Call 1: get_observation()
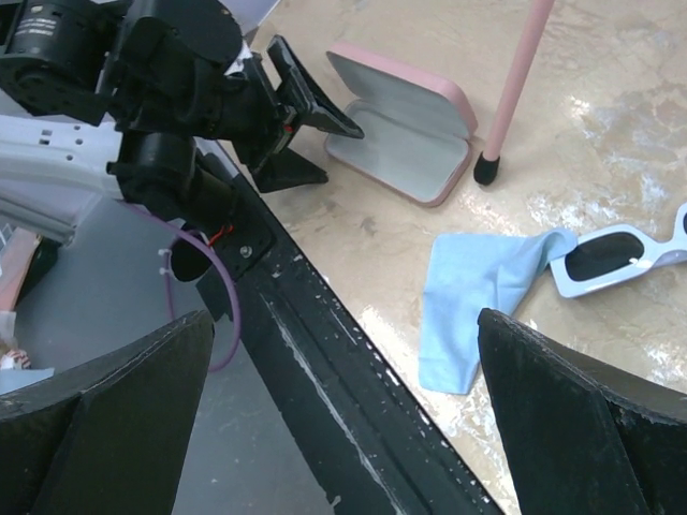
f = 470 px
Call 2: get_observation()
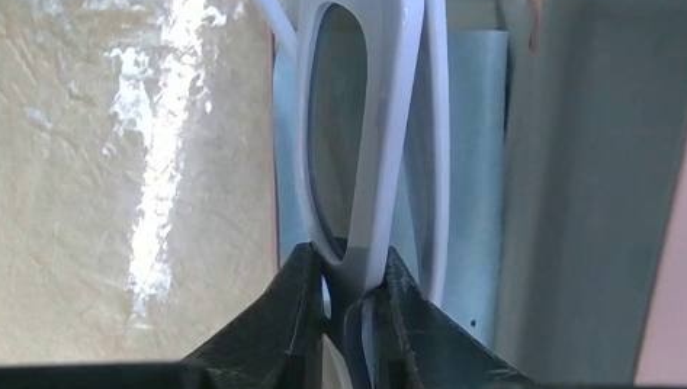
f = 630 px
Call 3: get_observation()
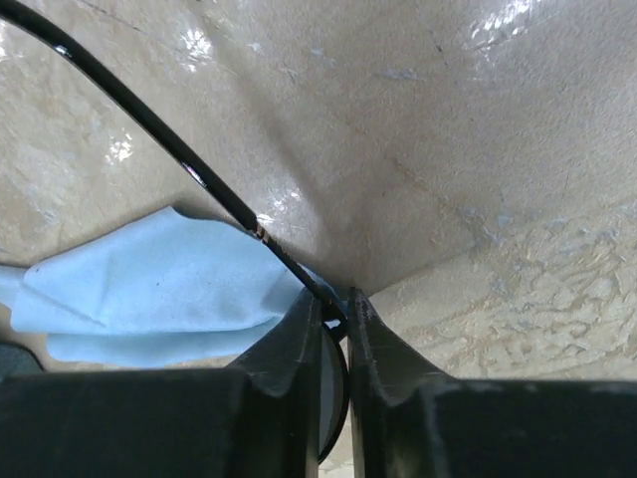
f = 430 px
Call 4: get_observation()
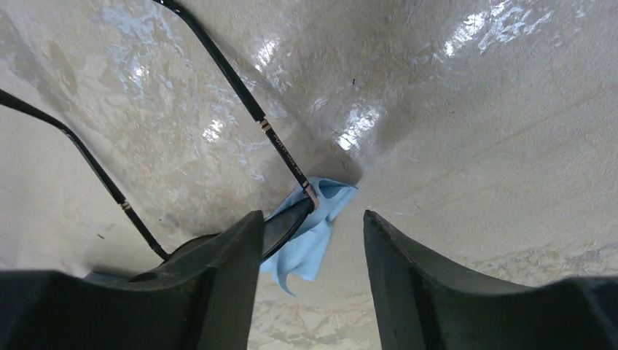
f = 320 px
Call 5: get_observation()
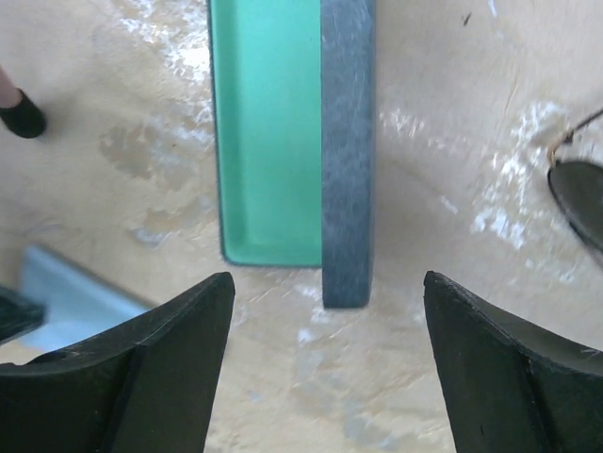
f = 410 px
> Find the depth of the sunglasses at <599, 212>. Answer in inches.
6.5
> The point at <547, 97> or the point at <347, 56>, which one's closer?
point at <347, 56>
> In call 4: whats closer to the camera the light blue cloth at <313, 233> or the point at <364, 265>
light blue cloth at <313, 233>
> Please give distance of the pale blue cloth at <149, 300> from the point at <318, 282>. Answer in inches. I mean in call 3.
2.4
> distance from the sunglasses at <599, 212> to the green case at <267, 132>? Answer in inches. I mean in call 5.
6.4
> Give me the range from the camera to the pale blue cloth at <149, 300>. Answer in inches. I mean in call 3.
6.2
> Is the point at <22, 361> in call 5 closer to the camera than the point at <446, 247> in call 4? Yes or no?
No.
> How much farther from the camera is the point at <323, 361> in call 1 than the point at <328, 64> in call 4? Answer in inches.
11.8
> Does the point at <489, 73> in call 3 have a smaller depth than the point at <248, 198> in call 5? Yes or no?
Yes.
